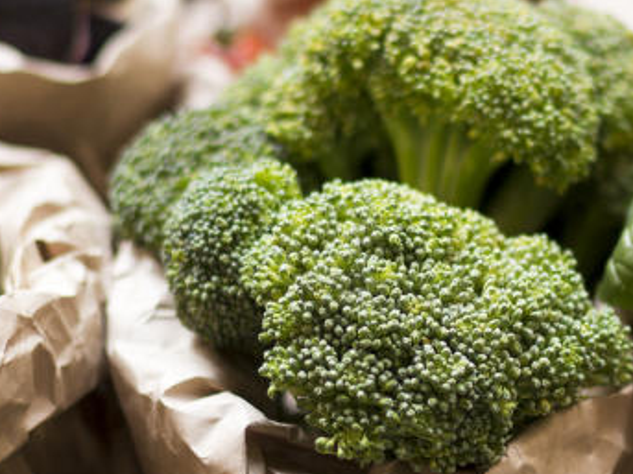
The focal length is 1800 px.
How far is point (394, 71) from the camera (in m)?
0.508
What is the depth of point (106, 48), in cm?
61.5
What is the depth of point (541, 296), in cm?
46.0
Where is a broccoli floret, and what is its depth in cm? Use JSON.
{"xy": [423, 327], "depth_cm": 44.8}
